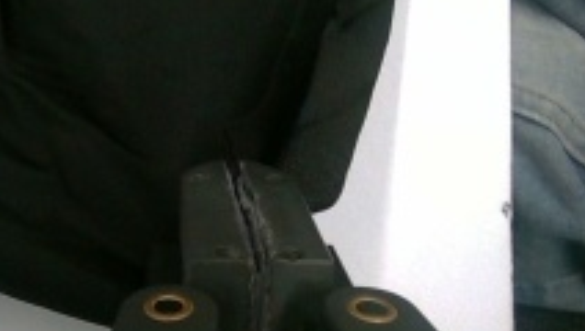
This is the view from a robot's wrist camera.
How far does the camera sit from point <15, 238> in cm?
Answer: 13.8
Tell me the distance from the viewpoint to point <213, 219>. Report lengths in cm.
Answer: 9.1
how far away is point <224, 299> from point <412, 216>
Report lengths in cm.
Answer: 8.1
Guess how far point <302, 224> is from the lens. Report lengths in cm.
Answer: 9.3
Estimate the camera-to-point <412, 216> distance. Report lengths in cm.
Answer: 15.2
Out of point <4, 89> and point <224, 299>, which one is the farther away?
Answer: point <4, 89>
